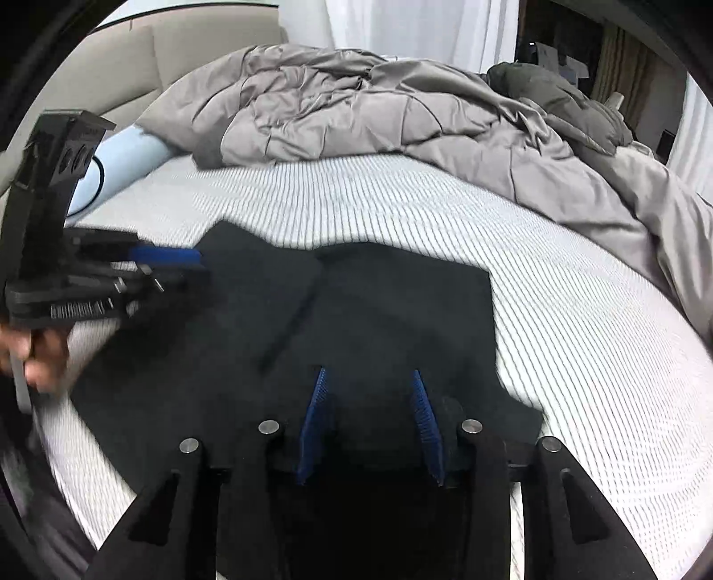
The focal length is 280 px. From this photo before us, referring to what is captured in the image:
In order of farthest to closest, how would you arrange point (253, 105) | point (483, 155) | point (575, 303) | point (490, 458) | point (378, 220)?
point (253, 105) → point (483, 155) → point (378, 220) → point (575, 303) → point (490, 458)

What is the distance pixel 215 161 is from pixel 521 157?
1.927ft

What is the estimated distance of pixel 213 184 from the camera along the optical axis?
0.43 meters

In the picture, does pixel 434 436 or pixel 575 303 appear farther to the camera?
pixel 575 303

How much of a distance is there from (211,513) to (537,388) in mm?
220

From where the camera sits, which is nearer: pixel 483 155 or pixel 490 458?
pixel 490 458

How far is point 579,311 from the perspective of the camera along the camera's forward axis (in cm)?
23.3

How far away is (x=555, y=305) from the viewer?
9.42 inches

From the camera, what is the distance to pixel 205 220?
34.6 cm

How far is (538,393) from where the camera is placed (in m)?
0.18

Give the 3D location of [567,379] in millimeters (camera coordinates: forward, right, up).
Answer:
(185, 171, -60)

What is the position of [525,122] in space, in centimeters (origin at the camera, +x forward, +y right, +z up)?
(36.9, 30.0, 35.4)

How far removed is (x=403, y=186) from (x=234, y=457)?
414mm

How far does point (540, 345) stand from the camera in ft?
0.68

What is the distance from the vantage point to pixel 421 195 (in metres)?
0.38

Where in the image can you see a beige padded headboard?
(133, 58)

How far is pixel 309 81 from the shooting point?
533 millimetres

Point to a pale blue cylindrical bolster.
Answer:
(129, 151)

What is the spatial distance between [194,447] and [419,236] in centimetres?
29.9
